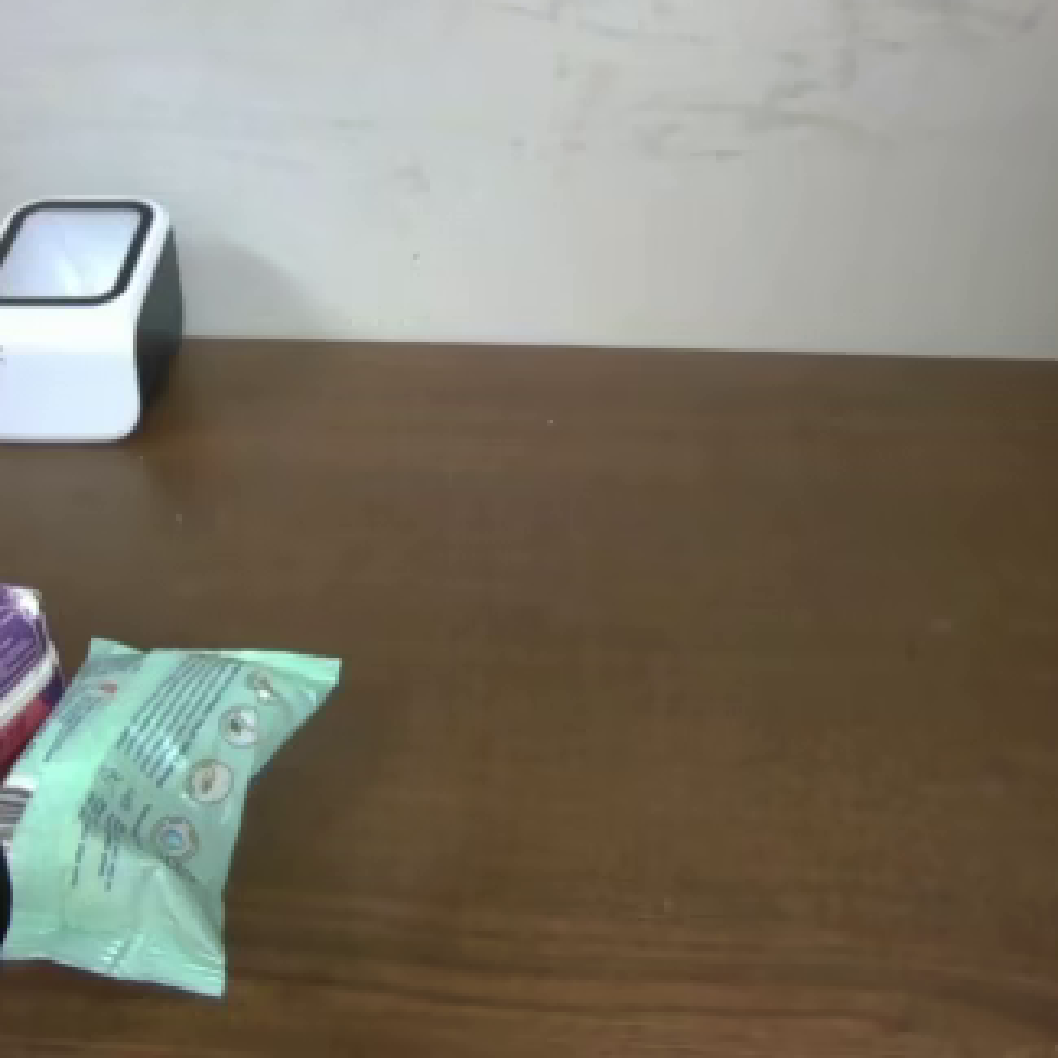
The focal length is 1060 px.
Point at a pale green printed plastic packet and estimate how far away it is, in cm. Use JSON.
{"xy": [118, 808], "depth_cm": 26.1}
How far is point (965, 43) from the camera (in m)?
0.531
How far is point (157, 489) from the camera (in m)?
0.486
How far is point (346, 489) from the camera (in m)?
0.487
